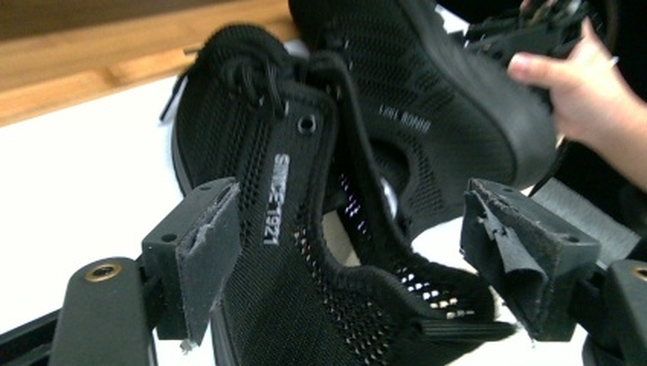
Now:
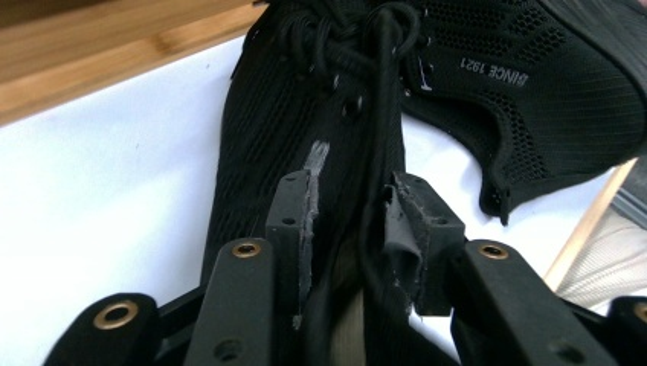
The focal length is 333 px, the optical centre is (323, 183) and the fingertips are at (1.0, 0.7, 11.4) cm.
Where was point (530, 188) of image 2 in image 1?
[430, 217]
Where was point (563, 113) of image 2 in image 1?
[456, 155]
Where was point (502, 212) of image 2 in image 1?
[407, 238]
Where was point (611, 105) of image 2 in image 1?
[489, 151]
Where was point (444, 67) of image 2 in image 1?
[367, 111]
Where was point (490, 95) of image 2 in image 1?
[403, 137]
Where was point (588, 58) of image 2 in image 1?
[471, 113]
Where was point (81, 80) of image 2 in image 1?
[26, 106]
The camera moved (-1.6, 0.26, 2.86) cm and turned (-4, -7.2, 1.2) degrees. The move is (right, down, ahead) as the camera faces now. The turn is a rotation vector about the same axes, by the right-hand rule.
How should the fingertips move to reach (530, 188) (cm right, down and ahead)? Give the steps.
Match in image 1: (430, 217)
Lens distortion: small
Corrected for the turn = (430, 217) rotated by (4, 7.2, -1.2) degrees = (478, 192)
Parallax in x = 478 − 530 = -52 px
Pixels from centre = 478 − 323 = 155 px
Depth = (focal length × move right − pixels from centre × move ahead) / parallax = (333 × (-1.6) − 155 × 2.86) / (-52) = (-532.8 − 443.3) / (-52) = -976.1 / (-52) = 18.8 cm
Right of the camera = (x − centre x) × depth / focal length = (530 − 323) × 18.8 / 333 = 11.7 cm
Down from the camera = (y − centre y) × depth / focal length = (188 − 183) × 18.8 / 333 = 0.3 cm
From the fingertips = (right, down, depth) − fingertips = (11.7, 0.3, 18.8) − (1.0, 0.7, 11.4) = (10.7, -0.4, 7.4) cm
Would the fingertips close on that exact spot? no
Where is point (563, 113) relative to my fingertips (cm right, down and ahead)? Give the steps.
Match in image 1: (456, 155)
Lens distortion: small
Corrected for the turn = (456, 155) rotated by (4, 7.2, -1.2) degrees = (508, 125)
Parallax in x = 508 − 563 = -55 px
Pixels from centre = 508 − 323 = 185 px
Depth = (focal length × move right − pixels from centre × move ahead) / parallax = (333 × (-1.6) − 185 × 2.86) / (-55) = (-532.8 − 529.1) / (-55) = -1061.9 / (-55) = 19.3 cm
Right of the camera ≈ 14.1 cm
Down from the camera ≈ -4.1 cm
From the fingertips = (right, down, depth) − fingertips = (14.1, -4.1, 19.3) − (1.0, 0.7, 11.4) = (13.1, -4.8, 7.9) cm
Would the fingertips close on that exact spot? no
